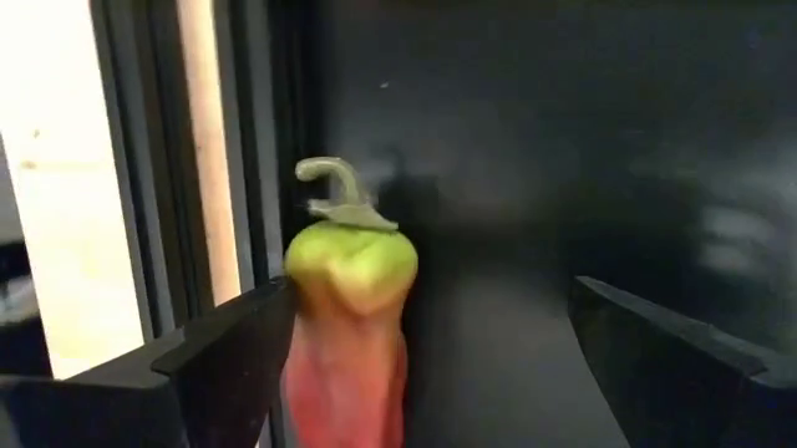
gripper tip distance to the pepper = 3 cm.
